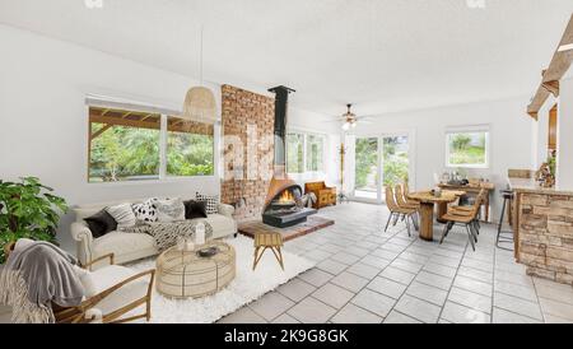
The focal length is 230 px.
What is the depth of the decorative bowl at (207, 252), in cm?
244.5
